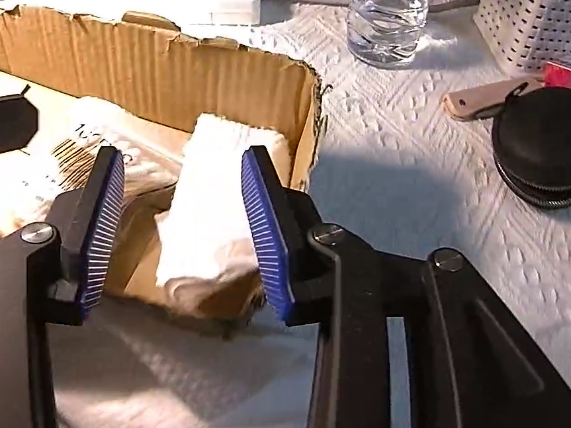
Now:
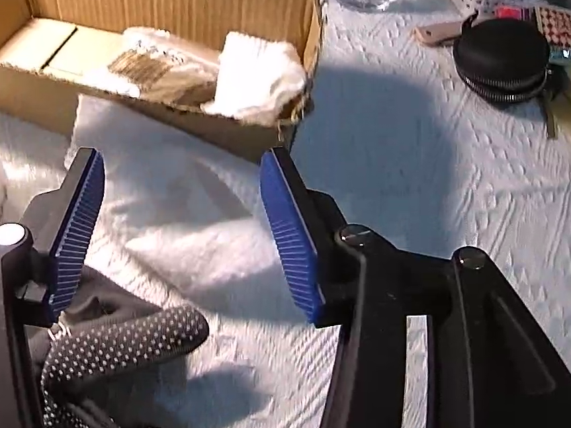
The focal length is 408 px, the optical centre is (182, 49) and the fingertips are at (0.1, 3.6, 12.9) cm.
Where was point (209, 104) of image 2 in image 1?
[163, 216]
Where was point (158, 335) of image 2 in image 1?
out of view
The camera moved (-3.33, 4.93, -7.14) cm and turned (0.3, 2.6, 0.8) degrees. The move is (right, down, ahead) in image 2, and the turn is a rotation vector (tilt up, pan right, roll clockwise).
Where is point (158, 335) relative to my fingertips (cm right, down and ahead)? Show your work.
In image 1: out of view, so can't triangulate
Estimated depth ≈ 13.3 cm
Right of the camera ≈ -1.0 cm
Down from the camera ≈ 11.4 cm
From the fingertips = (right, down, depth) − fingertips = (-1.0, 11.4, 13.3) − (0.1, 3.6, 12.9) = (-1.1, 7.8, 0.4) cm
Between the fingers? no
